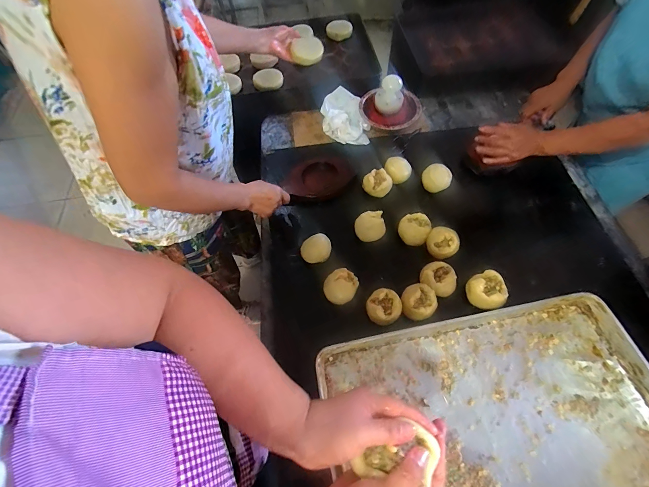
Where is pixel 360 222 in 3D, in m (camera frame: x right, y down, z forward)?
(0.090, -0.053, 0.746)

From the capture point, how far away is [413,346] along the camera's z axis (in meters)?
0.638

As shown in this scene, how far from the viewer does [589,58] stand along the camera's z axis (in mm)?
807

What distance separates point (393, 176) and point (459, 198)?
195 mm

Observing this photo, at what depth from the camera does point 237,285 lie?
1058mm

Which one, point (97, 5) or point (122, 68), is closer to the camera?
point (97, 5)

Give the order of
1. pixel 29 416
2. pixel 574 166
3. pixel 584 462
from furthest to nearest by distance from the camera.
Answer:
pixel 574 166 → pixel 584 462 → pixel 29 416

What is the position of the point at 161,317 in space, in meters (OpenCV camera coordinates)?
(-0.160, 0.072, 0.297)

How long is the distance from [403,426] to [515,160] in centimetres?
77.8

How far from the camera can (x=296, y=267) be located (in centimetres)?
78.3

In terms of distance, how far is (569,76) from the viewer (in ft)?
2.738

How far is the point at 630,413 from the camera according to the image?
0.560 metres

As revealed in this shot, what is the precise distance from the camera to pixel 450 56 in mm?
1086

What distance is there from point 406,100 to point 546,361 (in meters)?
0.781

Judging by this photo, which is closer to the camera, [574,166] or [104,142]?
[104,142]

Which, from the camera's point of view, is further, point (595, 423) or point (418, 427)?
point (595, 423)

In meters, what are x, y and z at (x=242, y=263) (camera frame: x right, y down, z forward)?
(-0.415, 0.102, 1.529)

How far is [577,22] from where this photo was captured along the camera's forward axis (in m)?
1.748

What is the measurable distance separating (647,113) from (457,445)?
78.0 centimetres

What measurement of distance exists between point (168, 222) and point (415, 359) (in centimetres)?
60.0

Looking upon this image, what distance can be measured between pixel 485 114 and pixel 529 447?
935 millimetres

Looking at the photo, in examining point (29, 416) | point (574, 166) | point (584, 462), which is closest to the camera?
point (29, 416)

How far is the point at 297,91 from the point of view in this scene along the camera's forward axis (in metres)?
1.018
